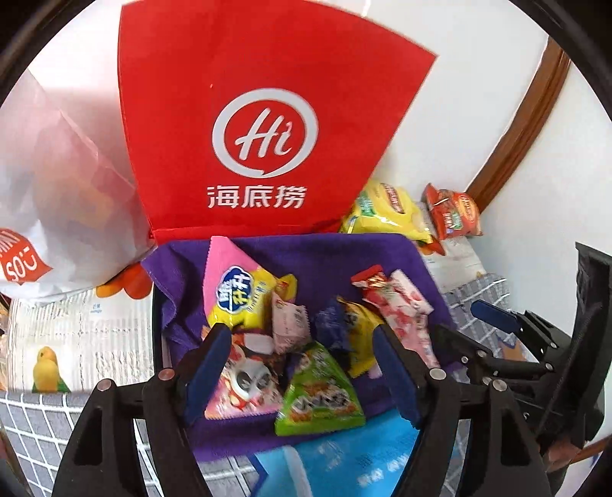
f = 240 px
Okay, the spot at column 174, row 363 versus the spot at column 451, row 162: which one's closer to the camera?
spot at column 174, row 363

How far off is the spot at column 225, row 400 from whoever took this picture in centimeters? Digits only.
15.3

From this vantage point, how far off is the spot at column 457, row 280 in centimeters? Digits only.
36.1

